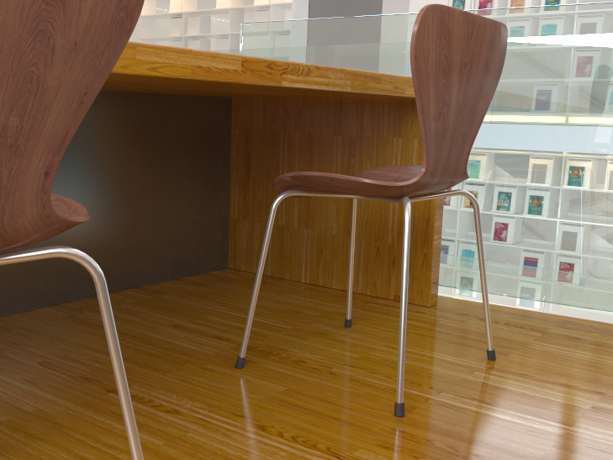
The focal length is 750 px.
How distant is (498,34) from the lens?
56.8 inches

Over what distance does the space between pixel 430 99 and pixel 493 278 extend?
36.2 inches

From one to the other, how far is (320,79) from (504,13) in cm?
74

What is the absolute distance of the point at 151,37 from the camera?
10875 mm

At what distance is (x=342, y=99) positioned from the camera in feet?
7.01

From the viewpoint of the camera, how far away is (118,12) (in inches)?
28.1

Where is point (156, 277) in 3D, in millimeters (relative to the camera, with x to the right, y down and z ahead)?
(-444, 140, 2193)

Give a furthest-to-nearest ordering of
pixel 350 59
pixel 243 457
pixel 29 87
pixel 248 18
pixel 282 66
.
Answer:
pixel 248 18 > pixel 350 59 > pixel 282 66 > pixel 243 457 > pixel 29 87

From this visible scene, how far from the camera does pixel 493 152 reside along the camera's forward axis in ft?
6.71

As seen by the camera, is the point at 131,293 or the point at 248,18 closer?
the point at 131,293

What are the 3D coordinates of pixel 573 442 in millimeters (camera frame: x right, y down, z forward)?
(425, 339, 1217)

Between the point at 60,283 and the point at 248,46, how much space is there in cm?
100

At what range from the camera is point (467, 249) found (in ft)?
6.92

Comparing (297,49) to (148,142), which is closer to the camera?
(148,142)

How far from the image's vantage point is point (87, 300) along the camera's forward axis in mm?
1968

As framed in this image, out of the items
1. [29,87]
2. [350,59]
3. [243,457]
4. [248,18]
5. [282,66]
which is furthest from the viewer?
[248,18]

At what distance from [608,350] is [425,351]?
1.41 ft

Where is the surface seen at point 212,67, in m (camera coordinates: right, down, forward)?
(-0.16, -0.27, 1.24)

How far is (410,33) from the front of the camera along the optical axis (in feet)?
6.97

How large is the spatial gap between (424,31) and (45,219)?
0.75 m

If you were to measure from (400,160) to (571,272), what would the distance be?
529mm

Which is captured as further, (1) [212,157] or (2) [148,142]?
(1) [212,157]

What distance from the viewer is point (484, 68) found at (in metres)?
1.42
